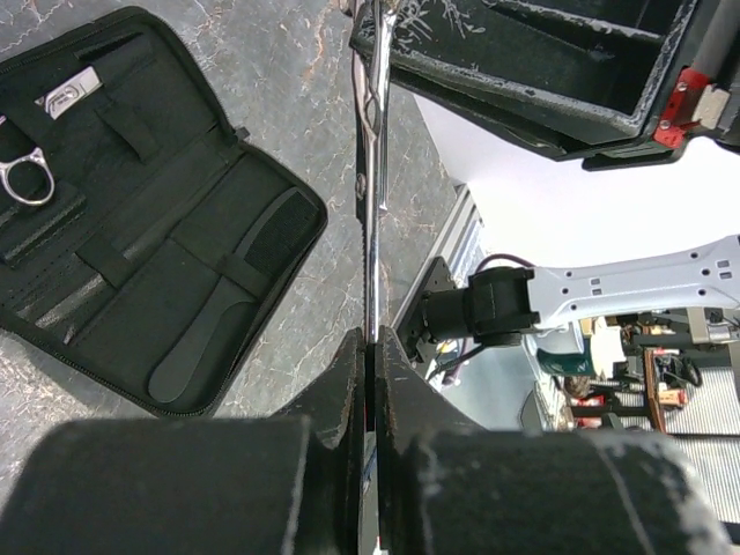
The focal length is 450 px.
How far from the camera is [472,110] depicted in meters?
0.145

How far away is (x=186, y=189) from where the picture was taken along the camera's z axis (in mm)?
323

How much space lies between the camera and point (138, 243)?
28.7 cm

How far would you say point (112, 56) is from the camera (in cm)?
28.8

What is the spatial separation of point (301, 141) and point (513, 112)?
34.5cm

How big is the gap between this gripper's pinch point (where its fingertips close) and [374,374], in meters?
0.044

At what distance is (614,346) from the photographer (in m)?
1.395

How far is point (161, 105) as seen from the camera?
317 mm

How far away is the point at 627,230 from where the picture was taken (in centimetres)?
71.8

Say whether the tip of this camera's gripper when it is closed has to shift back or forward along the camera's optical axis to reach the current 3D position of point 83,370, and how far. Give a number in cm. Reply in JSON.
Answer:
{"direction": "forward", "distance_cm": 9.4}

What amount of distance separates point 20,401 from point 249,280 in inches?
5.77

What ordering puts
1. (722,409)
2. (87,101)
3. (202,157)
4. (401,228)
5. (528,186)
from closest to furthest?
(87,101) → (202,157) → (401,228) → (528,186) → (722,409)

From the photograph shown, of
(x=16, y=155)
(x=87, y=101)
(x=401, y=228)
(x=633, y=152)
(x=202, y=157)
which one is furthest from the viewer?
(x=401, y=228)

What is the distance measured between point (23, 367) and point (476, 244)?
2.177 ft

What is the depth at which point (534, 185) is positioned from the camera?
746 mm

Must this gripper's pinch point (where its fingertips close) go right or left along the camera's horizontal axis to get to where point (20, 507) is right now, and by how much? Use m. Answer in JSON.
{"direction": "left", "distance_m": 0.022}

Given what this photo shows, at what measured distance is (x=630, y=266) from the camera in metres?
0.439

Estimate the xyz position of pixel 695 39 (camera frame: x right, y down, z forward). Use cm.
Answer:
(8.0, -6.0, 11.2)

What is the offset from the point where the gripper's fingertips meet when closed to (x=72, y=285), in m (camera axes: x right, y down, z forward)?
(-0.170, -0.015, 0.104)

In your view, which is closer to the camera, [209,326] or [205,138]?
[209,326]

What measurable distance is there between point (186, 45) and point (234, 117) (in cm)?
6.5

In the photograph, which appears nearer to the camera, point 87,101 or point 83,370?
point 83,370

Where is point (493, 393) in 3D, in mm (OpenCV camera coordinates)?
(188, 185, 729)

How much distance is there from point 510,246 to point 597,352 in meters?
0.314

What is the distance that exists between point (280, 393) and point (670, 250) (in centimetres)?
65.1

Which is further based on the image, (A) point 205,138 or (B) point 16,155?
(A) point 205,138

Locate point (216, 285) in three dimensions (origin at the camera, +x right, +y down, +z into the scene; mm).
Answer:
(-110, 4, 311)
